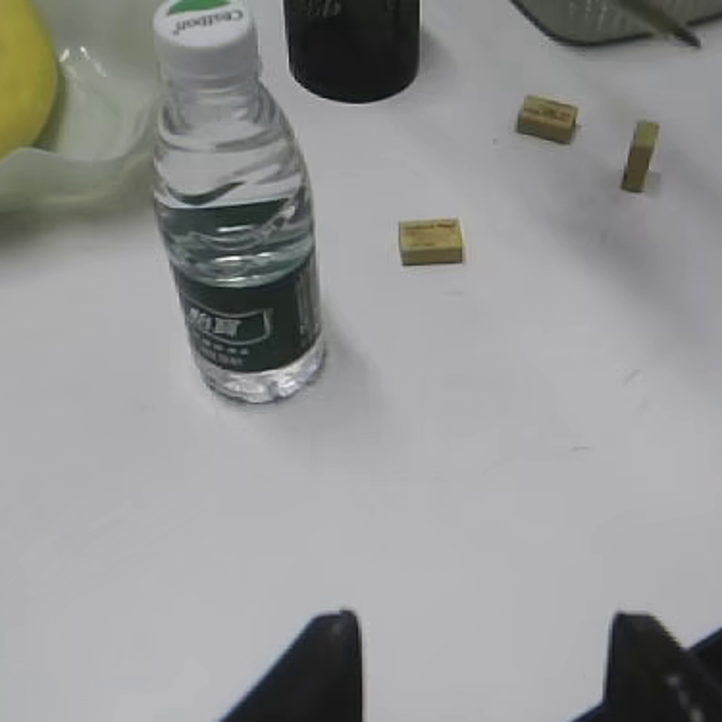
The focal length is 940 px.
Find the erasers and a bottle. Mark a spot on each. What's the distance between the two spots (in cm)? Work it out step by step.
Erasers: at (428, 239), depth ≈ 48.0 cm
Bottle: at (241, 232), depth ≈ 34.4 cm
Offset in the image plane ≈ 6.7 cm
Depth offset = 48.0 − 34.4 = 13.6 cm
Total distance = √(offset in the image plane² + depth offset²) = √(6.7² + 13.6²) = 15.2 cm
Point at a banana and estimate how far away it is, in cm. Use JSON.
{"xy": [2, 87], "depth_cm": 48.0}
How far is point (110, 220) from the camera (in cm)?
48.7
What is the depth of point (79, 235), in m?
0.479
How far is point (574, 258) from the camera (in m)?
0.495
